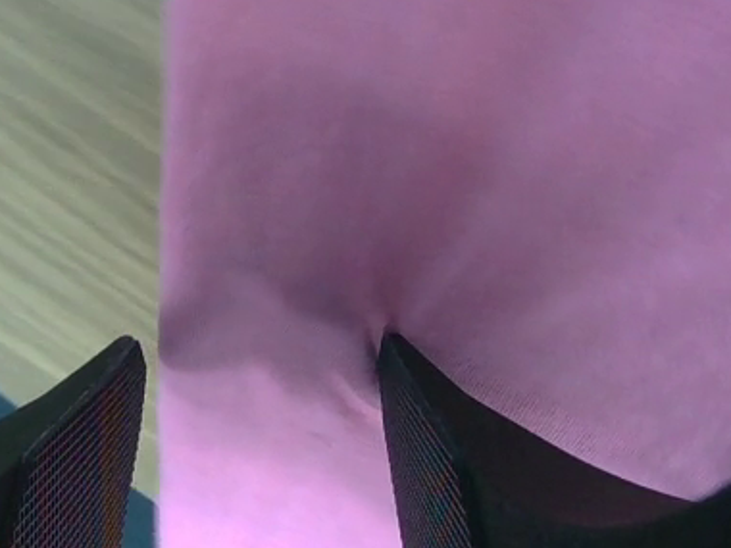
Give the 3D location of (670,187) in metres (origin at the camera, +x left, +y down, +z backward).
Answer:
(-0.044, -0.013, -0.115)

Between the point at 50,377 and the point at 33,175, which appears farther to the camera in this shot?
the point at 50,377

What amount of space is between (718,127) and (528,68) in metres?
0.027

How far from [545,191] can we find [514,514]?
6.6 cm

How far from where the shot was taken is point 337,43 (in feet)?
0.373

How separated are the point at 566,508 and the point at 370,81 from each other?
71mm

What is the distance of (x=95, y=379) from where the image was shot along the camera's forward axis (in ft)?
0.384

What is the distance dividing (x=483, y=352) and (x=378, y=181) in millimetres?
40

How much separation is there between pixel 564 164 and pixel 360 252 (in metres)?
0.040

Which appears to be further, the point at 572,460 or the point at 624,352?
the point at 624,352

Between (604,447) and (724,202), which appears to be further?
(604,447)

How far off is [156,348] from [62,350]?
0.028 metres

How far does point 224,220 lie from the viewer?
14.1cm

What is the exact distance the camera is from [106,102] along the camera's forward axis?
0.124m

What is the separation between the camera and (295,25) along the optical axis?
0.113 meters

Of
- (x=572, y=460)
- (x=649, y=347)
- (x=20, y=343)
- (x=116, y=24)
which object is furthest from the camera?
(x=20, y=343)

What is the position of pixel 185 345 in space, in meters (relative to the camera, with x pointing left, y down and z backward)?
(0.039, 0.016, -0.164)

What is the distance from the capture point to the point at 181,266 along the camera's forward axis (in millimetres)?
149

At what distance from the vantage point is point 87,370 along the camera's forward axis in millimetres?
122

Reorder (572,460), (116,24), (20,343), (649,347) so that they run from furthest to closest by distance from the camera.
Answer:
(20,343) > (649,347) > (116,24) > (572,460)

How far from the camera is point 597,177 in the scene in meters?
0.118

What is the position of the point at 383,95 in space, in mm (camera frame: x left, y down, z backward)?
(-3, -28, -118)

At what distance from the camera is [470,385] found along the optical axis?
0.502 ft
